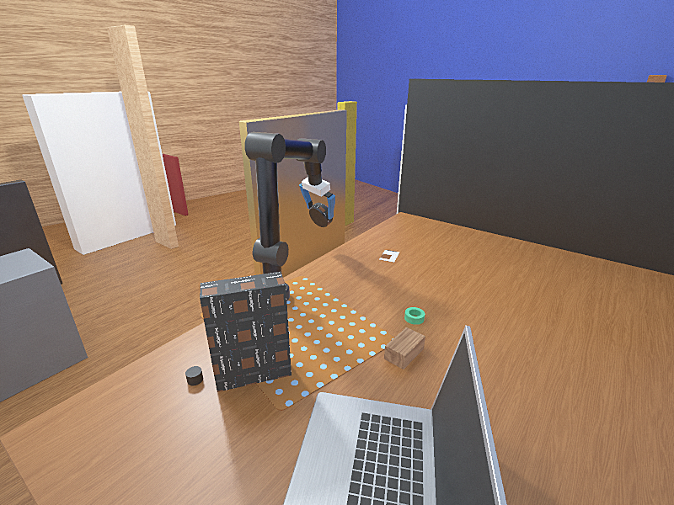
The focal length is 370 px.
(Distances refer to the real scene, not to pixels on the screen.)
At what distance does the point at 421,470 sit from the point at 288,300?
0.572m

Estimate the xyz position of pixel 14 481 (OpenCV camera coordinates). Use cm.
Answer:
(-104.9, 74.7, 120.0)

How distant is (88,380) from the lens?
1.598 meters

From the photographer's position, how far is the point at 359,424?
669 millimetres

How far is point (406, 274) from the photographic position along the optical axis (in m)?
1.193

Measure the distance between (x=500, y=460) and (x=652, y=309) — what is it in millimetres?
751

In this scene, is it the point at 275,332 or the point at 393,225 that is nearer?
the point at 275,332

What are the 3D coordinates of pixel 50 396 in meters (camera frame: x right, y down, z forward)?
(-1.175, 0.593, 1.514)

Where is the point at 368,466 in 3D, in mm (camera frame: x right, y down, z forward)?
(51, 347, 596)

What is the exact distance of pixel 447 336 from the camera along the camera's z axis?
0.915 m

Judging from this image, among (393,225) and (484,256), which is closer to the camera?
(484,256)

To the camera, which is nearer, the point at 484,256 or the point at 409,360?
the point at 409,360

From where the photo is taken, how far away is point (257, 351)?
28.88 inches

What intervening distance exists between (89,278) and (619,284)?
2.773 m

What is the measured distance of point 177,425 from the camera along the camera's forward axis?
2.226ft

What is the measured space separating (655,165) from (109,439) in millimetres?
1581

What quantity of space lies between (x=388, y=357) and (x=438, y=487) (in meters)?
0.306

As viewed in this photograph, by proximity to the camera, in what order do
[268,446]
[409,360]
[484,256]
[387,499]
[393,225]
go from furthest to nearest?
[393,225] → [484,256] → [409,360] → [268,446] → [387,499]

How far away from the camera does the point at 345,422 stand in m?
0.673

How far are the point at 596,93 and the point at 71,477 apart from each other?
1613 mm

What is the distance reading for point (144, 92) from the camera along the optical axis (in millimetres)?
2331

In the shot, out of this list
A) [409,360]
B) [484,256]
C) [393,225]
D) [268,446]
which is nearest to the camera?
[268,446]

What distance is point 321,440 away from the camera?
25.16 inches
